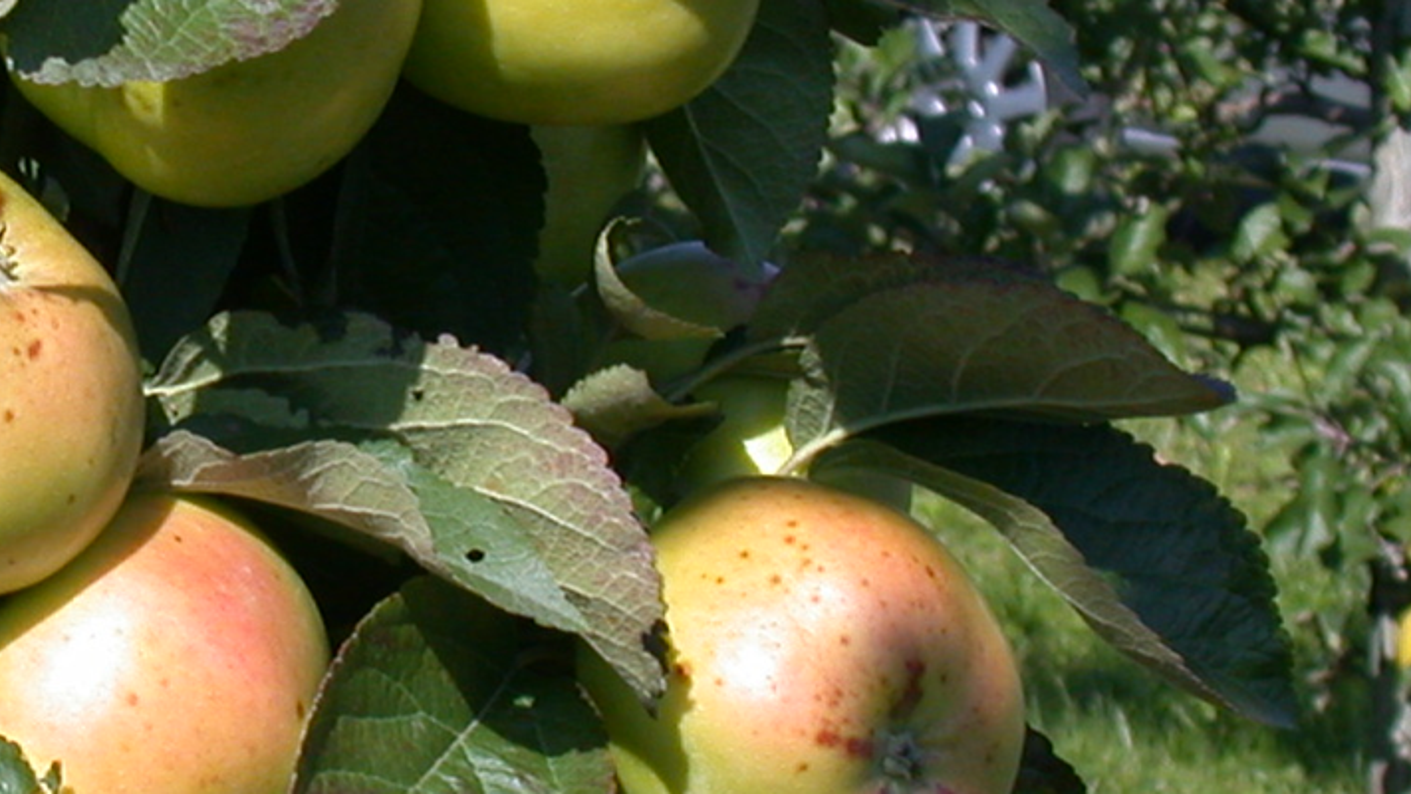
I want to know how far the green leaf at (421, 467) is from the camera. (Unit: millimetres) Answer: Roughly 676 mm from the viewpoint.
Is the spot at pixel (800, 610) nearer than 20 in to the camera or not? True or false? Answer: False
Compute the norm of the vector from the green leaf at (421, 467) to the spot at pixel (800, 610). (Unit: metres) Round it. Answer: That's roughly 0.07 m.
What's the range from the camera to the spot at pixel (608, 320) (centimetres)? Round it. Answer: Close to 77 cm.
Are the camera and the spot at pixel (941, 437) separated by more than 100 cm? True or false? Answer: False
